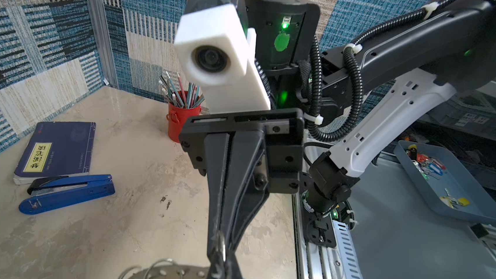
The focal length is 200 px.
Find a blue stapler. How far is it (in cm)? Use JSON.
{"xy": [56, 192], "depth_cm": 38.4}
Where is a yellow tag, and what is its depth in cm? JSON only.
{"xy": [38, 156], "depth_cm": 45.2}
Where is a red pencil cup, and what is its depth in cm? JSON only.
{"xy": [178, 114], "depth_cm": 52.9}
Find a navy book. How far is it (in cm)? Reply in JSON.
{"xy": [58, 152], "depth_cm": 47.3}
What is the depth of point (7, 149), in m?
0.47
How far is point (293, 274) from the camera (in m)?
0.39
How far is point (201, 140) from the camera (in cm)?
16.4
